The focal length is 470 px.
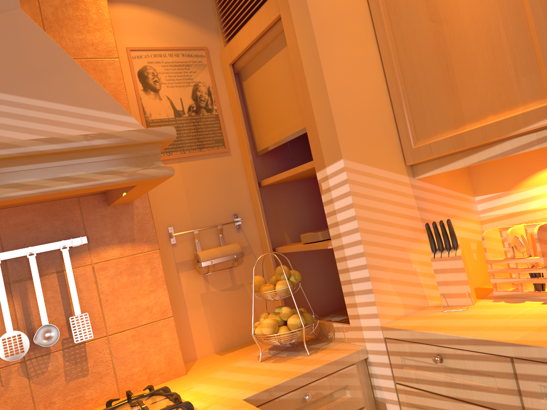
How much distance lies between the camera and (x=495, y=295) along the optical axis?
1.58 metres

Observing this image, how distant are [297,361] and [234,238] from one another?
66cm

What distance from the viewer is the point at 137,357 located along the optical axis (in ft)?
5.54

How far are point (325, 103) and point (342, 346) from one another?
0.85 metres

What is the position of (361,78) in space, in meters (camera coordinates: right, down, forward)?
(0.31, -0.44, 1.65)

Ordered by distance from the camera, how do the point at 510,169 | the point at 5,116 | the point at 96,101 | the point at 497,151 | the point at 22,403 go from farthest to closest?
the point at 510,169
the point at 22,403
the point at 497,151
the point at 96,101
the point at 5,116

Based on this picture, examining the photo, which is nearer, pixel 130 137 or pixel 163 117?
pixel 130 137

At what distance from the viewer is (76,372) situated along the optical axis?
159cm

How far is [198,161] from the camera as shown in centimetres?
206

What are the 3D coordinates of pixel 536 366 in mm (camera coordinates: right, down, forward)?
(606, 372, 1092)

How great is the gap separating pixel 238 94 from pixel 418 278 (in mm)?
1163

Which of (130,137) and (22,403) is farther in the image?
(22,403)

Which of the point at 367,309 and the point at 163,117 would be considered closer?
the point at 367,309

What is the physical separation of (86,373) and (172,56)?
4.33 feet

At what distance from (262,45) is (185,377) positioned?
133 centimetres

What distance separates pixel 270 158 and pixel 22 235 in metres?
1.11

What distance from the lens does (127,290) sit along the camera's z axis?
1.70 m

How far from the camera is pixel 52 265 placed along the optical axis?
5.24ft

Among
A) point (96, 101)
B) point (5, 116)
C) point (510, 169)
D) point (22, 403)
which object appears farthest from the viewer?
point (510, 169)

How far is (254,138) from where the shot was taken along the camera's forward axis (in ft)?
7.13

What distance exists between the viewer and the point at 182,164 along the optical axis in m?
2.03

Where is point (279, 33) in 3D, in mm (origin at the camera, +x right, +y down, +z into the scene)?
(22, -669, 1846)

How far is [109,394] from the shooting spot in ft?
5.34
